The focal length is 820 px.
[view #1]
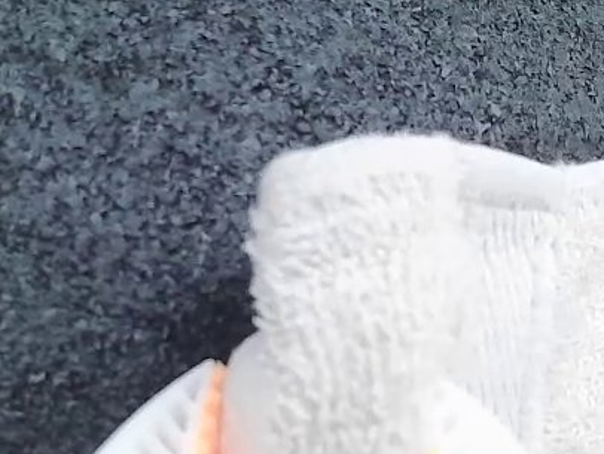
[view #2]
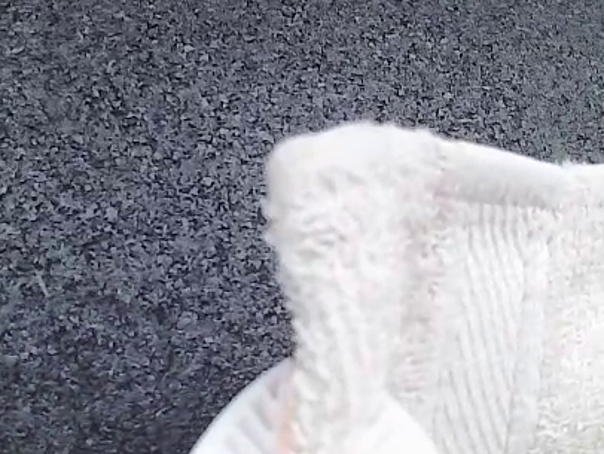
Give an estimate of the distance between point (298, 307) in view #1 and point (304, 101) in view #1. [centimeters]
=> About 3.8 centimeters
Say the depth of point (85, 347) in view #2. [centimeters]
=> About 17.2 centimeters
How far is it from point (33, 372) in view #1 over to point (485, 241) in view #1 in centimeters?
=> About 7.4 centimeters
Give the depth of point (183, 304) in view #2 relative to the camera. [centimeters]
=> About 18.3 centimeters
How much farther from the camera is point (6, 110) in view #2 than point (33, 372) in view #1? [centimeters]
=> 7.6 centimeters
